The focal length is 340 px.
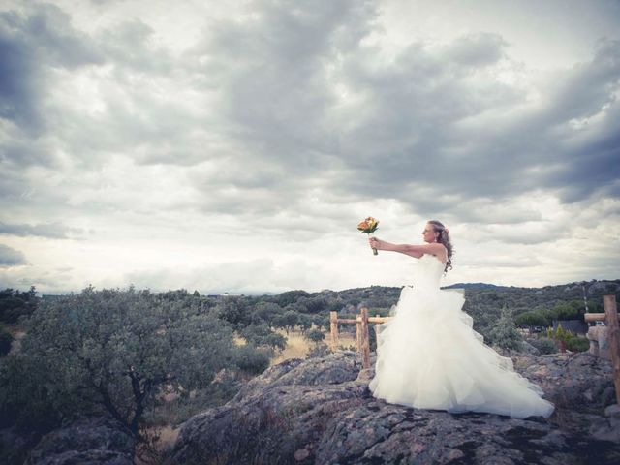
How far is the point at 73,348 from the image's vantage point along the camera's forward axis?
8023 millimetres

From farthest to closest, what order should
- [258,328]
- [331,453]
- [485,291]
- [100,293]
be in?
1. [485,291]
2. [258,328]
3. [100,293]
4. [331,453]

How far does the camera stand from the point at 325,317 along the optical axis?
34.5 m

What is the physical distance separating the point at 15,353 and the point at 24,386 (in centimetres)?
101

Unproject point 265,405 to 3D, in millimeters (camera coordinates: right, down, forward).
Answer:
(-844, 3310, 6477)

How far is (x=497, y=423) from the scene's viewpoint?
4.01 metres

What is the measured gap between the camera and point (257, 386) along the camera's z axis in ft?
31.9

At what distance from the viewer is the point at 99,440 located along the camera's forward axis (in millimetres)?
6828

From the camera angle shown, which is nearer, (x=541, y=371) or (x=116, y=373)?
(x=541, y=371)

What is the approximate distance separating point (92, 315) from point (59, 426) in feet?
7.88

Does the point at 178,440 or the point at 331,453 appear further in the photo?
the point at 178,440

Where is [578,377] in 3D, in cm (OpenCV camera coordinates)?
(476, 257, 600)

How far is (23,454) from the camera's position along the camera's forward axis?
689cm

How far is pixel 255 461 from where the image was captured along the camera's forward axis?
5324 mm

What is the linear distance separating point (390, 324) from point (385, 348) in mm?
402

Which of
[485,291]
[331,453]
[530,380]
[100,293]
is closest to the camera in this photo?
[331,453]

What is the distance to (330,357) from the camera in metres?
9.68

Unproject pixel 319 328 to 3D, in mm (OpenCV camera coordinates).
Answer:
(839, 8787, 30844)

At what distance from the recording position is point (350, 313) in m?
37.6

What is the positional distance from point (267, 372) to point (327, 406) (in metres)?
4.95

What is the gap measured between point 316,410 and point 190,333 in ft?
16.0

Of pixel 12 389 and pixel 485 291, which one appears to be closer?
pixel 12 389

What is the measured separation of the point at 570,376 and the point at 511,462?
410 cm
